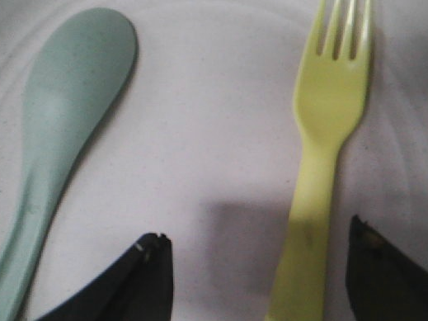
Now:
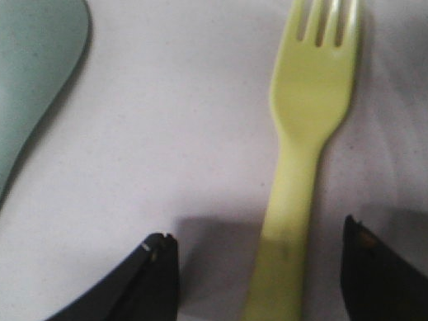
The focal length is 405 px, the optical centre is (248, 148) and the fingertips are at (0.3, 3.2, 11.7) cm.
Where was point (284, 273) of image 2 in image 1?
[308, 260]
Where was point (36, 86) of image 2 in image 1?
[93, 98]
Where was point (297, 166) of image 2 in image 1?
[318, 165]
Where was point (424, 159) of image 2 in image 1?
out of view
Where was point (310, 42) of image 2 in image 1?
[328, 56]
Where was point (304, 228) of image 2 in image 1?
[325, 221]
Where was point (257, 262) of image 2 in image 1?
[283, 250]
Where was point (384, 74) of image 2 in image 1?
[394, 83]
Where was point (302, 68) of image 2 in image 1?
[322, 78]
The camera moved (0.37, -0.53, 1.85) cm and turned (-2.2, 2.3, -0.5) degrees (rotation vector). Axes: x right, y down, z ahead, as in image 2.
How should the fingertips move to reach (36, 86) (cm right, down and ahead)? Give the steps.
In image 1: (93, 98)
Lens distortion: small
With the camera's turn undone = (93, 98) rotated by (2.2, -2.3, 0.5) degrees = (74, 80)
Disparity in x = 74 − 36 = 38 px
Pixels from centre = 74 − 248 = -174 px
Depth = (focal length × move right − pixels from centre × move ahead) / disparity = (405 × 0.37 − (-174) × 1.85) / 38 = (149.85 − (-321.9)) / 38 = 471.75 / 38 = 12.4 cm
Right of the camera = (x − centre x) × depth / focal length = (36 − 248) × 12.4 / 405 = -6.5 cm
Down from the camera = (y − centre y) × depth / focal length = (86 − 148) × 12.4 / 405 = -1.9 cm
Offset = (right, down, depth) − fingertips = (-6.5, -1.9, 12.4) − (0.3, 3.2, 11.7) = (-6.8, -5.1, 0.7) cm
Between the fingers? no
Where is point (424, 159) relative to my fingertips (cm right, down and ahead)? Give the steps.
In image 1: out of view, so can't triangulate
Depth ≈ 12.4 cm
Right of the camera = (x − centre x) × depth / focal length = (424 − 248) × 12.4 / 405 = 5.4 cm
Down from the camera = (y − centre y) × depth / focal length = (159 − 148) × 12.4 / 405 = 0.3 cm
Offset = (right, down, depth) − fingertips = (5.4, 0.3, 12.4) − (0.3, 3.2, 11.7) = (5.1, -2.9, 0.7) cm
Between the fingers? no
